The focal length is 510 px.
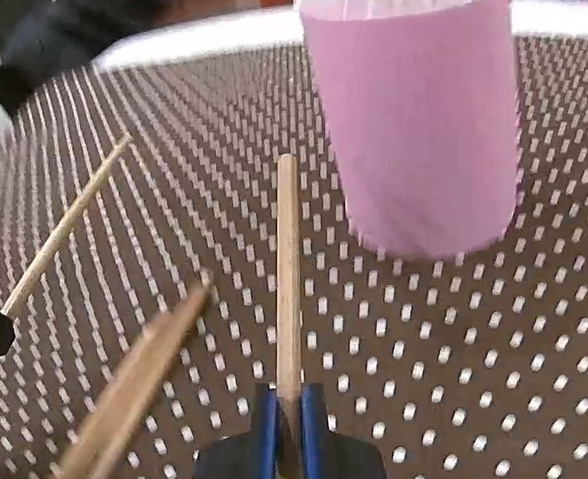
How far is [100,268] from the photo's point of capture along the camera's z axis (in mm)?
265

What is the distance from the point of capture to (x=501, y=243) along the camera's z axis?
0.21 meters

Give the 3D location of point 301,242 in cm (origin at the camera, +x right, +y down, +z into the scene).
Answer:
(0.3, 0.1, 23.9)

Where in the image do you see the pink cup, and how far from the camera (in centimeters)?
(415, 116), 17.0 centimeters

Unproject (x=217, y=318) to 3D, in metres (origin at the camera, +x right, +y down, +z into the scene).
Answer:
(-0.033, 0.034, 0.218)

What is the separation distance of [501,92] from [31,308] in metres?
0.26

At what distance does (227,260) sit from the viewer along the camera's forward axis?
0.799ft

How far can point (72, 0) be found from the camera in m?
0.64

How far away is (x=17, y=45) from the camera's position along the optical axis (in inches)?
22.50

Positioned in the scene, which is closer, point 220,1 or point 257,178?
point 257,178

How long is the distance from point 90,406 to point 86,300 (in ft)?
0.22

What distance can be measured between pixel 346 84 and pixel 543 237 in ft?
0.35

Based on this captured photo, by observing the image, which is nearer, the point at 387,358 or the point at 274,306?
the point at 387,358

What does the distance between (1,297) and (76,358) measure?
3.63 inches

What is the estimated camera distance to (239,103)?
0.36 metres

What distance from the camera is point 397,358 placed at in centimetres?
18.1

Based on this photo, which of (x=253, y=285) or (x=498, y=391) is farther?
(x=253, y=285)

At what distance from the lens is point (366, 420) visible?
0.17 m
